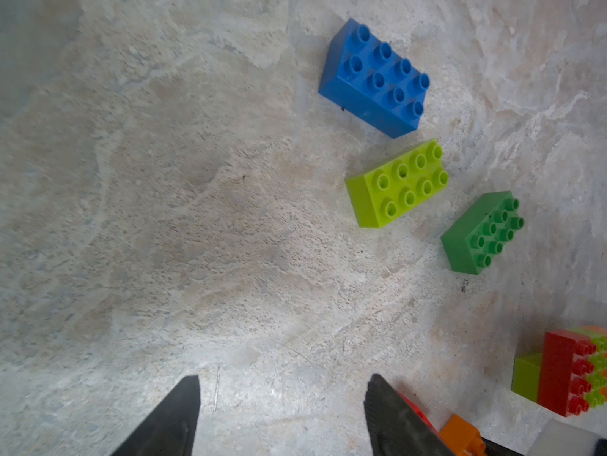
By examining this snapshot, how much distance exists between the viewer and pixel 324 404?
0.518 ft

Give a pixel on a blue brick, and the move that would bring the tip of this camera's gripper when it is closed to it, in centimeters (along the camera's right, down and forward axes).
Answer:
[375,78], offset (4.6, -13.1, 5.4)

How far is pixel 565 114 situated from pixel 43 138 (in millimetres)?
413

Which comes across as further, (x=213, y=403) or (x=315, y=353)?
(x=315, y=353)

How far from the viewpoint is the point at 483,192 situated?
0.225 meters

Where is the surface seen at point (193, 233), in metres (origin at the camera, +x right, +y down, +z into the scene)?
(-0.055, 0.003, 0.122)

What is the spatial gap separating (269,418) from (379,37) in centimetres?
22.9

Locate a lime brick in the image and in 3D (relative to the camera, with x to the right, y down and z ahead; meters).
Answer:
(398, 184), at (0.055, -0.024, 0.157)

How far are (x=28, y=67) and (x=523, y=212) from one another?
0.351 meters

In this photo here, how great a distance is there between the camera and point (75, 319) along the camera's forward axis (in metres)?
0.100

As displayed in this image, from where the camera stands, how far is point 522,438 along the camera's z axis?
0.263 m

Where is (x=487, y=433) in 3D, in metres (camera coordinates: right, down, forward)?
(0.165, 0.174, 0.237)

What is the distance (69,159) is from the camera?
0.099 meters

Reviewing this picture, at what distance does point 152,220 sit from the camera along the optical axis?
0.114m

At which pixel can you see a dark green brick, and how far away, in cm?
[482, 233], 19.7 cm

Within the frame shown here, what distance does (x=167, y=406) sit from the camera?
0.071 m

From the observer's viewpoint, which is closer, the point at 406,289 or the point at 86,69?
the point at 86,69

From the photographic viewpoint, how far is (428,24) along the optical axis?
19.1cm

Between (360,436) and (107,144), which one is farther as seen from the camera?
(360,436)

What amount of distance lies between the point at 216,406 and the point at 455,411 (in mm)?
200
